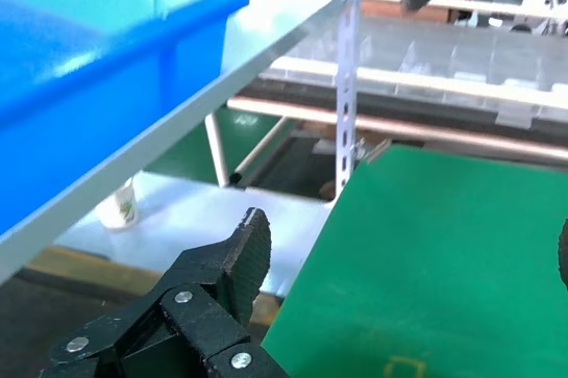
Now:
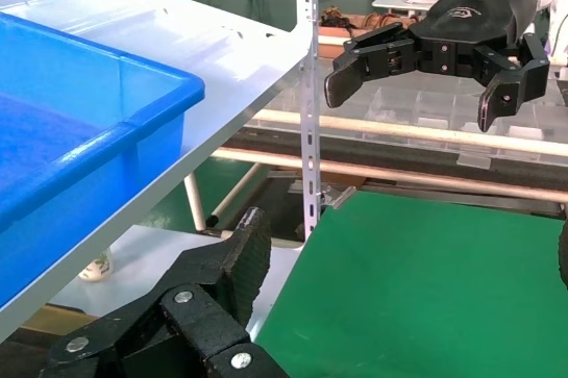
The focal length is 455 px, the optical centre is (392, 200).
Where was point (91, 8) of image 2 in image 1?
out of view
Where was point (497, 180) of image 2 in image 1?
[539, 140]
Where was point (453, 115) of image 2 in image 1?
[491, 72]
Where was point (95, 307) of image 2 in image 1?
[120, 256]
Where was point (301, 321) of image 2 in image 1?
[337, 275]
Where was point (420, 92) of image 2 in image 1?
[456, 47]
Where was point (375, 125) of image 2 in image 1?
[410, 78]
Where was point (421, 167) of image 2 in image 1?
[458, 123]
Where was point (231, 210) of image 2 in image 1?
[254, 168]
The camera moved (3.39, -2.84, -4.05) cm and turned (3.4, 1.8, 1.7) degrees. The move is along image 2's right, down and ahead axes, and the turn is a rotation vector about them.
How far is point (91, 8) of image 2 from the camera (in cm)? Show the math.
Match in image 1: out of view, so can't triangulate
Depth ~ 53.6 cm
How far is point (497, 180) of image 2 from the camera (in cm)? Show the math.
Match in image 1: (539, 140)
Lens distortion: small
Corrected for the turn = (539, 140) rotated by (-3.4, -1.8, -1.7) degrees = (521, 164)
Shift in x = 521 - 497 = 24 px
Pixels from centre = 521 - 392 = 129 px
Depth = (focal length * move right - pixels from centre * move ahead) / shift = (455 * 3.39 - 129 * (-4.05)) / 24 = (1542.45 - (-522.45)) / 24 = 2064.9 / 24 = 86.0 cm
